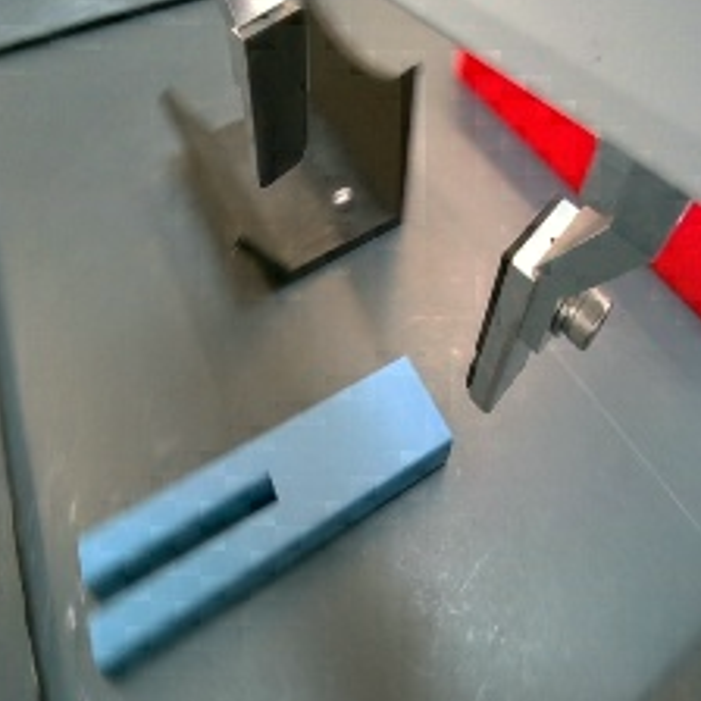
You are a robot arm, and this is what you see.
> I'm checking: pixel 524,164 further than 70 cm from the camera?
No.
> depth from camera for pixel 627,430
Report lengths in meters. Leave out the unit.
0.232
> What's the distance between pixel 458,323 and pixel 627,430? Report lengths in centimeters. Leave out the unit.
8.9
